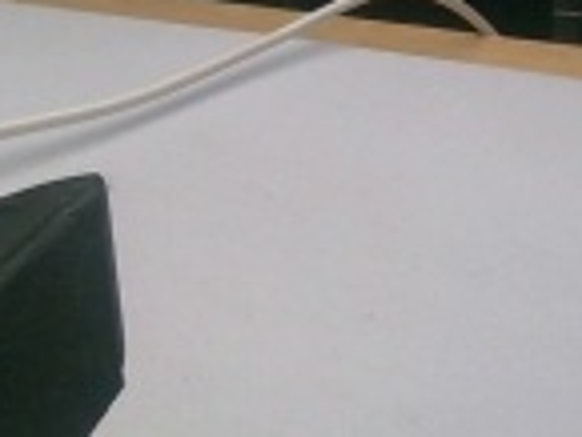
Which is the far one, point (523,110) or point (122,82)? point (122,82)
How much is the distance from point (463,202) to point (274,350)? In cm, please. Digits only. 10.6
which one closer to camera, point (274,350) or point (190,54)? point (274,350)
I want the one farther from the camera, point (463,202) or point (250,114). point (250,114)
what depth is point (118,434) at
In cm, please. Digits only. 24.4
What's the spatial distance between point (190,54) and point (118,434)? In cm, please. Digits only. 29.7
